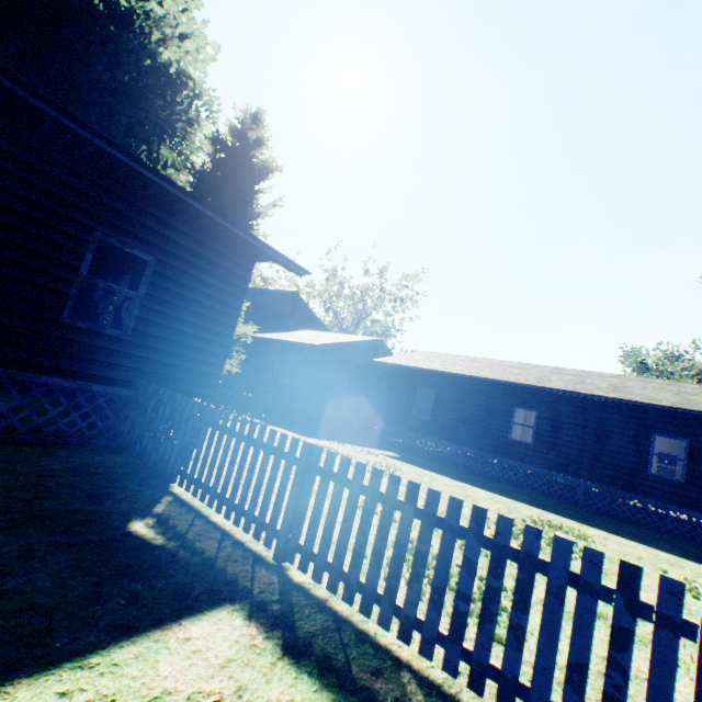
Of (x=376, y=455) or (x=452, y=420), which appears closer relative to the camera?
(x=376, y=455)

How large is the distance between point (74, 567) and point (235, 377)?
2307 cm

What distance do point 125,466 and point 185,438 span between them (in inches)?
47.7

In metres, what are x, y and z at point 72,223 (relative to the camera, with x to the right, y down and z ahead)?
(-4.44, -2.04, 5.61)

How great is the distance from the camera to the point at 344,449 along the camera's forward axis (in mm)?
13969

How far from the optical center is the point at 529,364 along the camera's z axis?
2103 centimetres

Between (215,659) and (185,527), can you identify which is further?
(185,527)

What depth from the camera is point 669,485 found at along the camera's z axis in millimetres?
12938

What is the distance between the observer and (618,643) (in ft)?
7.09

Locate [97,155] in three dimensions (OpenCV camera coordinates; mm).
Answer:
(-3832, -2955, 5297)

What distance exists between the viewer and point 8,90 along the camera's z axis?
4.09 meters

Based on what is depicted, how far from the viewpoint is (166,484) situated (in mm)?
5227

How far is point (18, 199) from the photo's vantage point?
16.7 feet

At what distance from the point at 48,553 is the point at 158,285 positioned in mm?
4926

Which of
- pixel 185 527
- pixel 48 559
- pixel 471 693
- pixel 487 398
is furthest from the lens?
pixel 487 398

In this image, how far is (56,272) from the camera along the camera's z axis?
5.51m

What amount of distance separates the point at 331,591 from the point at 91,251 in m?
6.23

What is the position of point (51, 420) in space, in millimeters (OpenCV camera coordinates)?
(-6096, 1415, 7133)

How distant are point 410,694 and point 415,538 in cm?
320

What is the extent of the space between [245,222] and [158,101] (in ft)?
25.7

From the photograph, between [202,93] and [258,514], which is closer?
[258,514]

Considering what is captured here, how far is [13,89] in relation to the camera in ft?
13.4

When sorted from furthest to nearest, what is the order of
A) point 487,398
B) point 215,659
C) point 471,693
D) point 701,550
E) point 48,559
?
point 487,398 → point 701,550 → point 48,559 → point 471,693 → point 215,659
